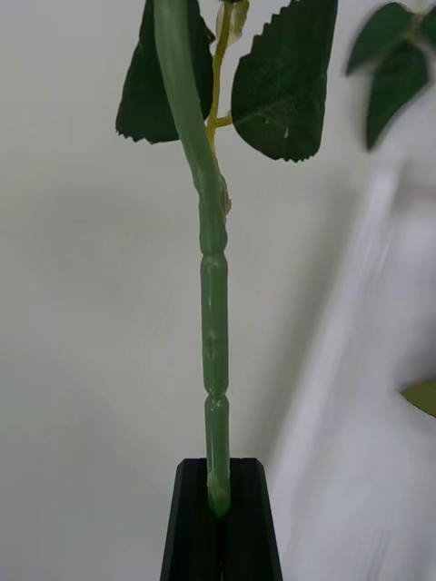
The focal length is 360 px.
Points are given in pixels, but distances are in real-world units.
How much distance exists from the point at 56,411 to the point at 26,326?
0.08 metres

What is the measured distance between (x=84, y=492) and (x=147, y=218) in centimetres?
22.1

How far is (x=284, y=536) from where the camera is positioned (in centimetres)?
22.9

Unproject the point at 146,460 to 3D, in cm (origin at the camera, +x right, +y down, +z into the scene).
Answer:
(-4.9, 12.5, 26.3)

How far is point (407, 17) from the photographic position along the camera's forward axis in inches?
9.83

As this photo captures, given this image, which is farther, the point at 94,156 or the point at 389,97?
the point at 94,156

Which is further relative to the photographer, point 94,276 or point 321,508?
point 94,276

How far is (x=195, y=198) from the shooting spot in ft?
0.93

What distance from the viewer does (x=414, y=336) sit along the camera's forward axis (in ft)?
0.74

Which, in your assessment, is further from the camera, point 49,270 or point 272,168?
point 49,270

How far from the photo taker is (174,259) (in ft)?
0.92

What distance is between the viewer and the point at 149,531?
0.26 meters

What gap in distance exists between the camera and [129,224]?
29.6 cm

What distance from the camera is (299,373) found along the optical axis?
242 millimetres

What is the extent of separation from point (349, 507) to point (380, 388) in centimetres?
7.6

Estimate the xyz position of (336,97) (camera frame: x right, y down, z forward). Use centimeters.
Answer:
(9.1, -14.4, 26.3)

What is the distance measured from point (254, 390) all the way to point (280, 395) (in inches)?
0.69
